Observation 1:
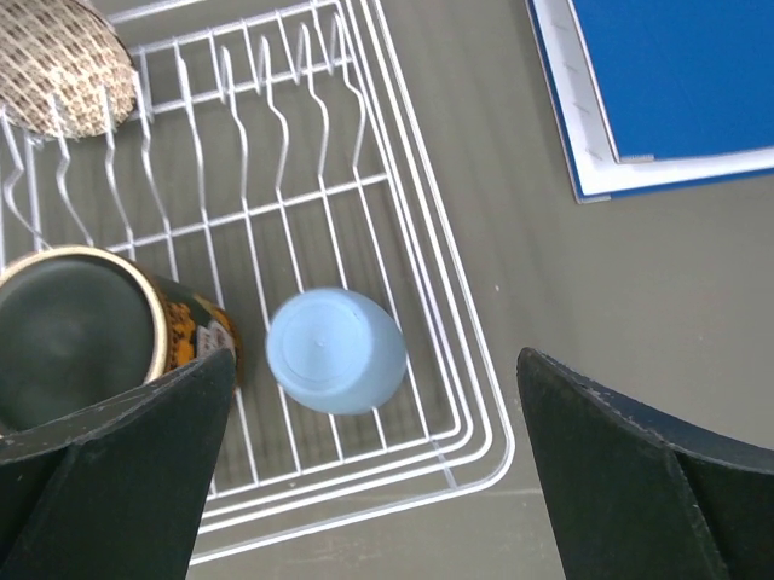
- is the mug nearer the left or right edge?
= left
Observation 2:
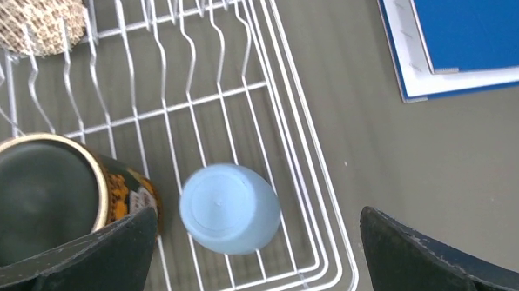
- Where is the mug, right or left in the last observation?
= left
